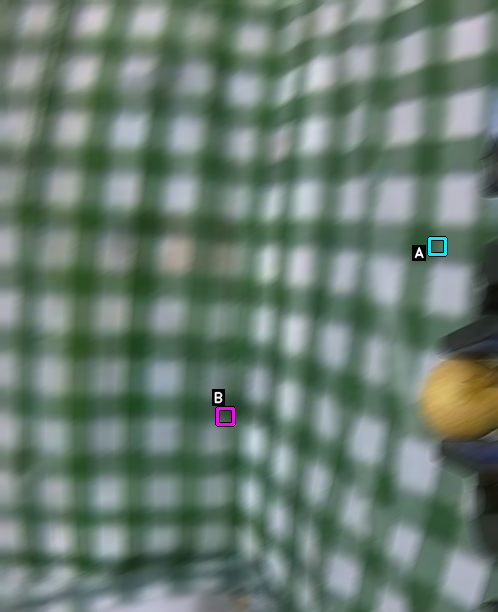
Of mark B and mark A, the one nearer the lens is mark A.
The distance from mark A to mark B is 305 millimeters.
